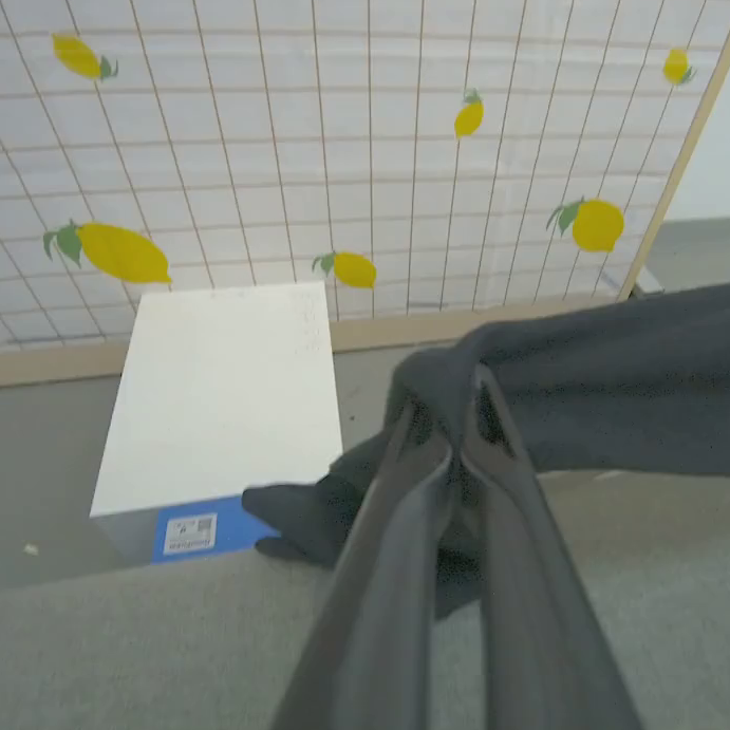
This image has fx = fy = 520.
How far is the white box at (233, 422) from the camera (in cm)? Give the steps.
Physical size ≈ 22.5 cm
Edges: (108, 431), (339, 415)
Size in the image = √((339 - 108)² + (431 - 415)²) = 232 px
Depth = focal length · physical size / size in the image = 520 · 22.5 / 232 = 50.4 cm
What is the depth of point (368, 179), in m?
0.590
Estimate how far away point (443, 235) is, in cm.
66.9
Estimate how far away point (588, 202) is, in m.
0.682
